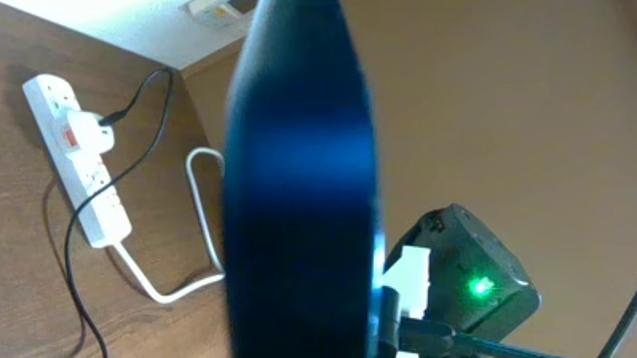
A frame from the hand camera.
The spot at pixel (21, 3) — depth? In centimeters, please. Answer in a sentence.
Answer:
The spot at pixel (21, 3) has a depth from the camera of 61.8 cm.
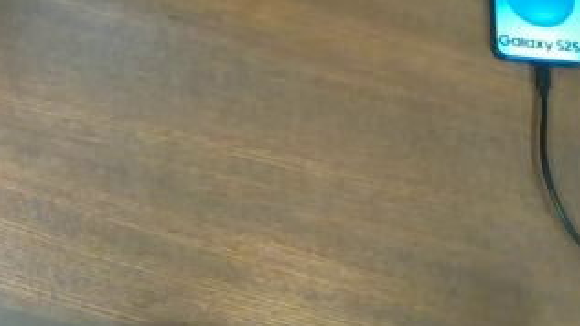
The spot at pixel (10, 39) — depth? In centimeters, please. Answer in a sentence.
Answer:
The spot at pixel (10, 39) has a depth from the camera of 40.4 cm.
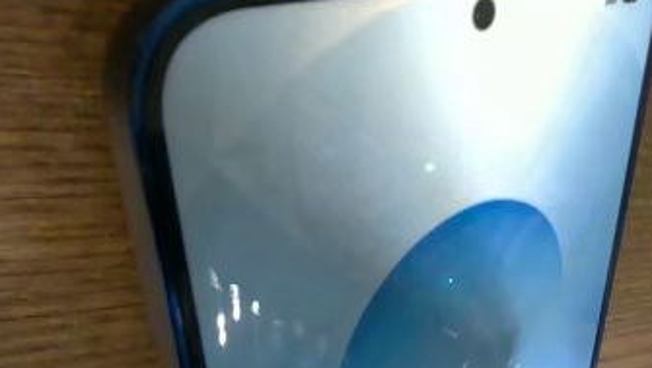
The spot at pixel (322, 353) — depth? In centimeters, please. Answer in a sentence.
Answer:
The spot at pixel (322, 353) has a depth from the camera of 7.7 cm.
